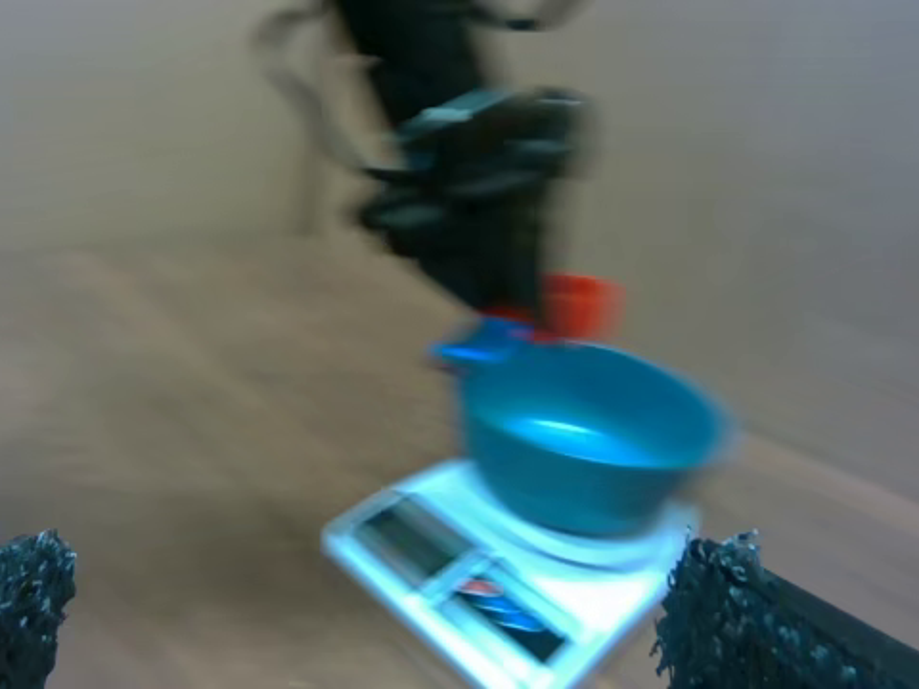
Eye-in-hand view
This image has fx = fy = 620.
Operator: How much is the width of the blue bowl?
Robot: 130 millimetres.
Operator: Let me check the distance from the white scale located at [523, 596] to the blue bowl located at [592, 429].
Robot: 161 millimetres.
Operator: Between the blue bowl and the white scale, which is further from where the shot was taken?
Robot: The blue bowl.
